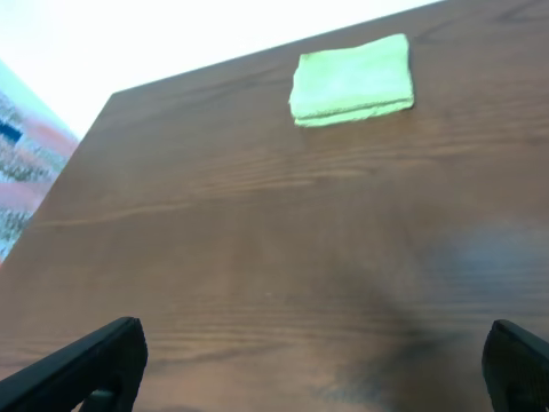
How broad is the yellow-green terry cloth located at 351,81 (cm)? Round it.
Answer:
15cm, roughly.
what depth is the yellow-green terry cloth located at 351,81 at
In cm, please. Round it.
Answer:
The depth is 48cm.
